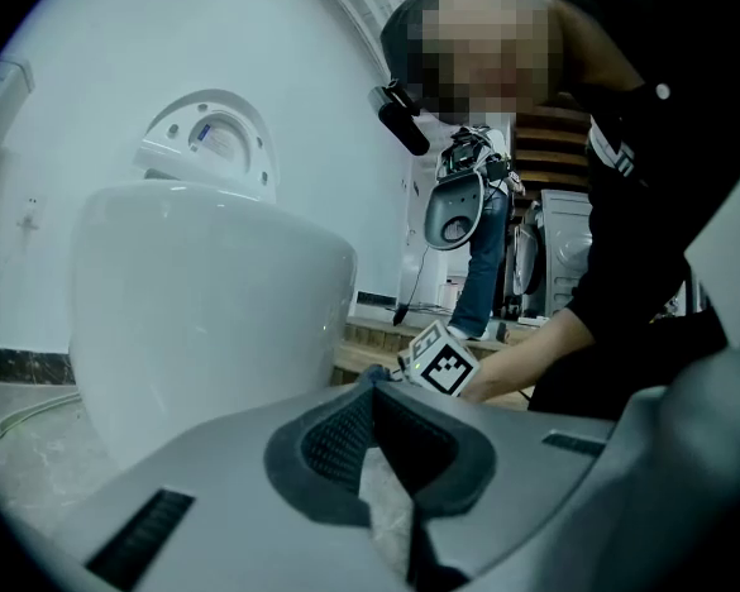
what is distance of the spot at column 285, row 206 to the camera
(in inches) Roughly is fine.
It's roughly 30 inches from the lens.
The spot at column 290, row 149 is it farther from camera than the spot at column 545, row 265? Write 1 for yes and 0 for no.
0
How far into the scene is the spot at column 528, row 282, counting from the camera in inches? Roughly is fine.
Around 40 inches.
How far off is the spot at column 510, row 397 from whoever took this picture in inches? Roughly is fine.
Close to 17 inches.
What's the length of the vector from the spot at column 263, row 132 to the spot at column 395, row 273 in inches? Roughly is fine.
About 68 inches.
